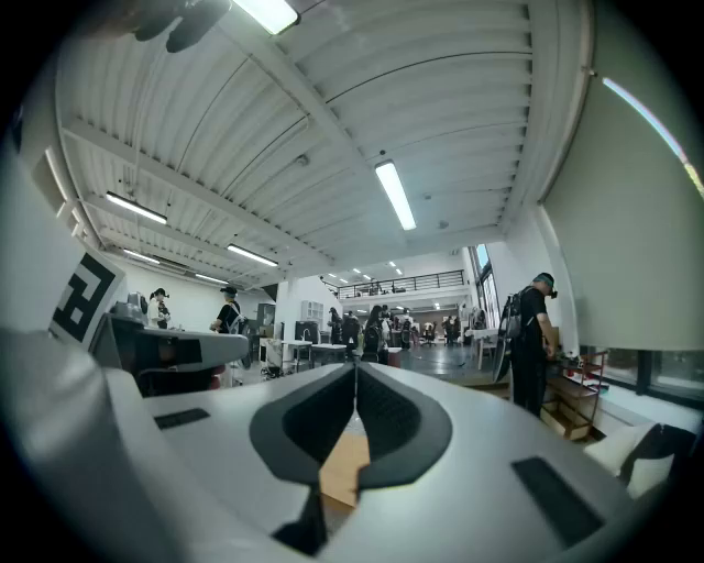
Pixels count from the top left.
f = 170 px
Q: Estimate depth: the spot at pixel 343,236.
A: 3.12 metres, roughly.
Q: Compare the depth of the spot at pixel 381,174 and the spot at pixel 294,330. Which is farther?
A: The farther one is the spot at pixel 294,330.
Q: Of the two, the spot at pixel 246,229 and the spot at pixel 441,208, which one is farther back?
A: the spot at pixel 246,229
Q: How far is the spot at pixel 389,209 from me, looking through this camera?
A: That's 2.36 metres.
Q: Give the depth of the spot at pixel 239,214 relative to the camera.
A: The camera is 2.15 metres from the spot at pixel 239,214.
